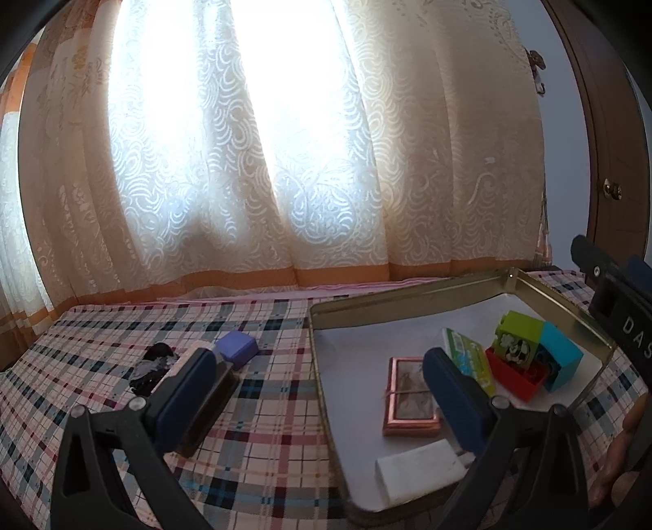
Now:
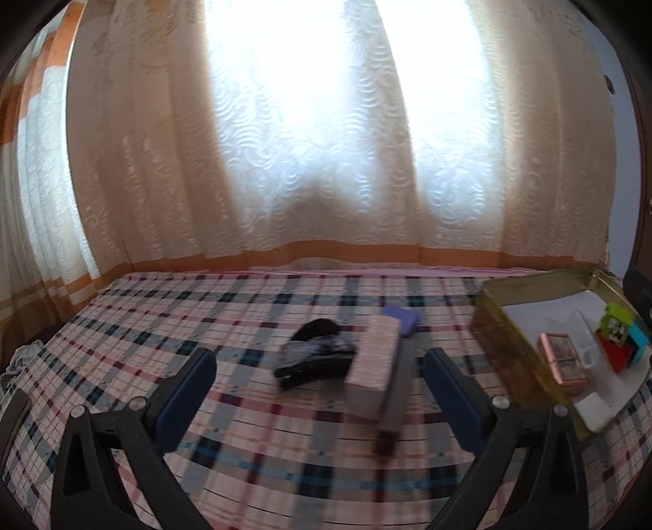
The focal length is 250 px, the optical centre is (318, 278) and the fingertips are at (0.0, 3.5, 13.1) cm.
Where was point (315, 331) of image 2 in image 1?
[157, 352]
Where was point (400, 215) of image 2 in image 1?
[264, 242]
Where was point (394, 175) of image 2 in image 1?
[250, 205]
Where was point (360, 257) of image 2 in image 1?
[240, 284]
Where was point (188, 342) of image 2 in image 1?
[99, 362]
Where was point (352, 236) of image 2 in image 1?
[230, 265]
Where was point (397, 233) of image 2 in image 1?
[265, 259]
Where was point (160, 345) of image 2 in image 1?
[82, 365]
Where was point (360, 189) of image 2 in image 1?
[226, 222]
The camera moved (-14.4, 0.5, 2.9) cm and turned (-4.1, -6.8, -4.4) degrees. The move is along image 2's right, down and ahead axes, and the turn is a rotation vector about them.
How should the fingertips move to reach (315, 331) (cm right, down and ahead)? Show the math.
Same point in image 1: (157, 352)
Lens distortion: too large to triangulate
Depth by eye ≈ 20.7 cm
Right of the camera = (x − centre x) × depth / focal length = (315 − 318) × 20.7 / 250 = -0.2 cm
Down from the camera = (y − centre y) × depth / focal length = (331 − 278) × 20.7 / 250 = 4.4 cm
From the fingertips = (right, down, depth) − fingertips = (-0.2, 4.4, 20.7) − (0.0, 3.5, 13.1) = (-0.2, 0.9, 7.6) cm
If I closed now, would that point be between the fingertips? no
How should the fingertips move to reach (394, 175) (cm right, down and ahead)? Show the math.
Same point in image 1: (250, 205)
Lens distortion: too large to triangulate
Depth by eye ≈ 29.4 cm
Right of the camera ≈ 9.9 cm
Down from the camera ≈ -13.4 cm
From the fingertips = (right, down, depth) − fingertips = (9.9, -13.4, 29.4) − (0.0, 3.5, 13.1) = (9.9, -16.9, 16.3) cm
If I closed now, would that point be between the fingertips? no
